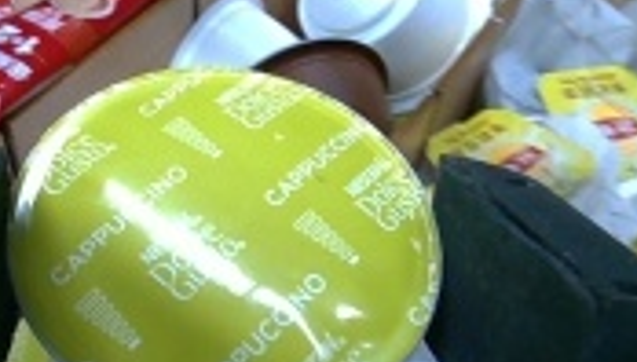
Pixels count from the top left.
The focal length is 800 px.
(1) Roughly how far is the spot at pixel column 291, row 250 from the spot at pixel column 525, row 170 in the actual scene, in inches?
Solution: Roughly 4.9 in in a straight line.
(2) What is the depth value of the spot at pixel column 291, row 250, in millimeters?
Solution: It's roughly 86 mm from the lens.
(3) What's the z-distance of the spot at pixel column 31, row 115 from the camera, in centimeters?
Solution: Depth: 17.2 cm.
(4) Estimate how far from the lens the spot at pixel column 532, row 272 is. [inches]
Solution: 3.2 in from the camera.
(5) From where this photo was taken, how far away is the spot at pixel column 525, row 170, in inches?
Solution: The camera is 7.8 in from the spot at pixel column 525, row 170.
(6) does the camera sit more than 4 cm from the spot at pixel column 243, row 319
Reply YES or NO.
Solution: YES
